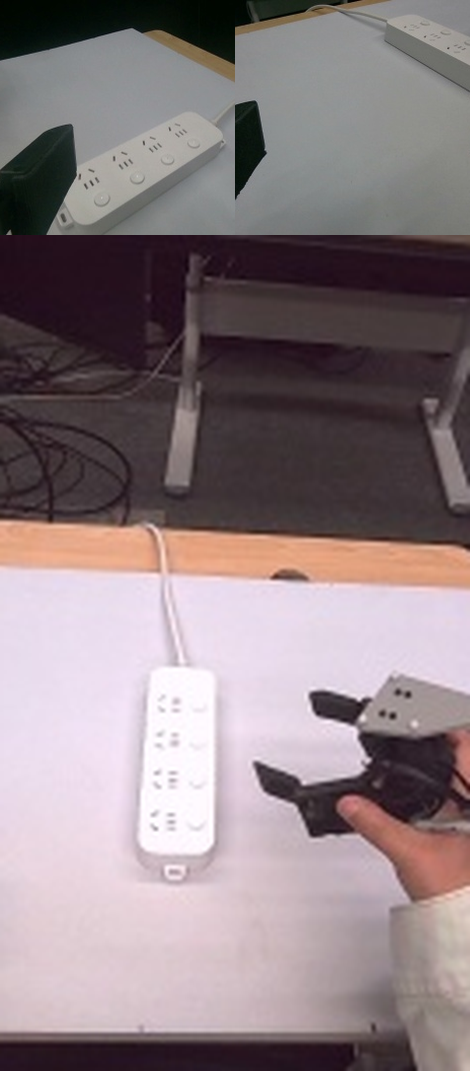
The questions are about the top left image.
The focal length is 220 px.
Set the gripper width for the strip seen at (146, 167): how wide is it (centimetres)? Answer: ~7.1 cm
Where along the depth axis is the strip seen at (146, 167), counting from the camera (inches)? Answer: ~9.5 in
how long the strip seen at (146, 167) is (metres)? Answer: ~0.216 m
